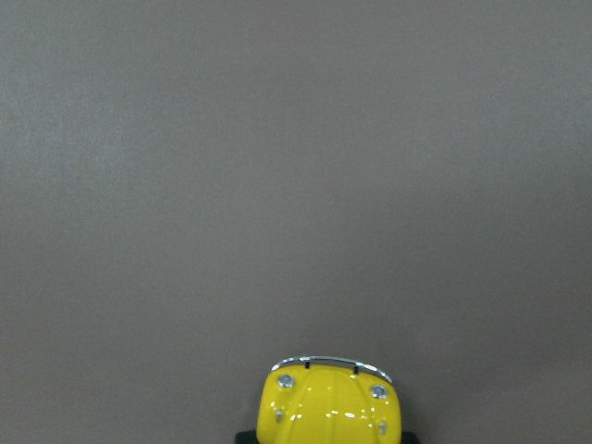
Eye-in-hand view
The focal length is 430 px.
What's the camera's distance to the spot at <12, 389>?

172 millimetres

I want to know how far the spot at <360, 248> is from the camera.

183 millimetres

Measure the spot at <561, 341> to the spot at <325, 314>, straight line.

97 millimetres

